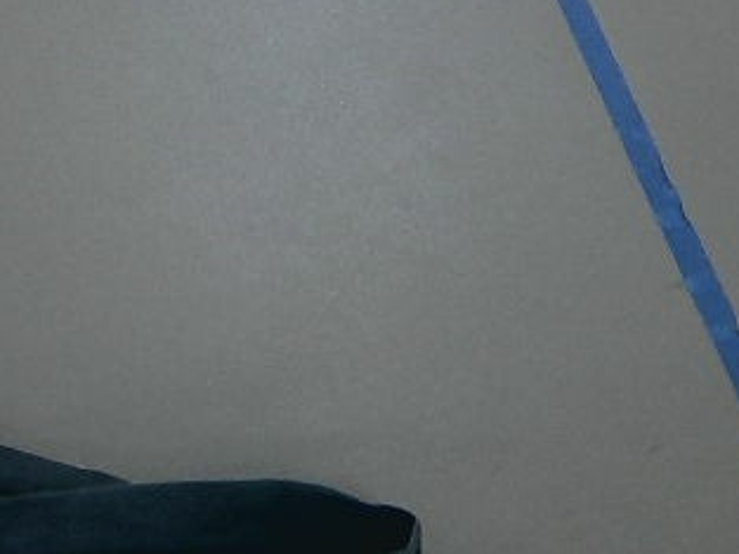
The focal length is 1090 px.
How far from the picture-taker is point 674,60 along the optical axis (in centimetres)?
37.2

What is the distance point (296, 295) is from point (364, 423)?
43mm

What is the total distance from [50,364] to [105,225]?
0.153ft

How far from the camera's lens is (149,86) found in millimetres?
353

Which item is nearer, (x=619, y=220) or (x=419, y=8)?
(x=619, y=220)

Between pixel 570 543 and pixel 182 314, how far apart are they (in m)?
0.126

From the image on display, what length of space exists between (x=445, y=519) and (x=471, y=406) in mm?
33

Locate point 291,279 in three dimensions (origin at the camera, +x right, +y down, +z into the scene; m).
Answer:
(-0.024, 0.001, 0.333)

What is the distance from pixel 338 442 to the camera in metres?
0.317

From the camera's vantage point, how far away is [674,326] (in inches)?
13.29

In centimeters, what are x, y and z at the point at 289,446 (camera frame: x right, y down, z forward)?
(-2.3, 4.8, 31.5)

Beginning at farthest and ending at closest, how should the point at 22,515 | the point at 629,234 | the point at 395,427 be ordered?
the point at 629,234, the point at 395,427, the point at 22,515

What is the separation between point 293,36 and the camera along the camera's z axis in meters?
0.364

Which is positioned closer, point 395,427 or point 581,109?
point 395,427

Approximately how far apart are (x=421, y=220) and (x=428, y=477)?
7.9 cm

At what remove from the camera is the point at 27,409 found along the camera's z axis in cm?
31.2

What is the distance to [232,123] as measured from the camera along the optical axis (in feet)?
1.150

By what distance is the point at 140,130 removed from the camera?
34.7 centimetres

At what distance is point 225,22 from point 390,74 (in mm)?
59

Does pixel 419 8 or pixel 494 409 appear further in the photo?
pixel 419 8

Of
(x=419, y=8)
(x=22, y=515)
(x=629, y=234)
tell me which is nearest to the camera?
(x=22, y=515)

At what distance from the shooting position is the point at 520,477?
31.8cm

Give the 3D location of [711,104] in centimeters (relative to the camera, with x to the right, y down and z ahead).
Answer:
(11.1, -5.7, 36.7)
